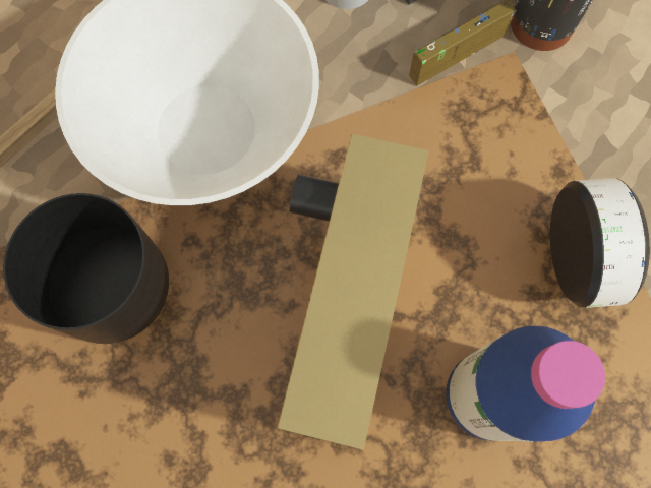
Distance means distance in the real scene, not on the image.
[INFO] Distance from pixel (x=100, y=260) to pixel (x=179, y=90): 145 mm
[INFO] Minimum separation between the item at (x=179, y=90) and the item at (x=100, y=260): 7 mm
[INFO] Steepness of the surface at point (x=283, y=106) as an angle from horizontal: 56 degrees
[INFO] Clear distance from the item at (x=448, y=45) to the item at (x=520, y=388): 211 mm
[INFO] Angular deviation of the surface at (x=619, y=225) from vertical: 89 degrees
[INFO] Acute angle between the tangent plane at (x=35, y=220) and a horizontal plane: 90 degrees
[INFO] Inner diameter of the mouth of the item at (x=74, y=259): 85 mm
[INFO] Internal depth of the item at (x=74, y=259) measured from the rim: 66 mm
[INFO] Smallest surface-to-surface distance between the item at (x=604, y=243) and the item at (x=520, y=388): 48 mm
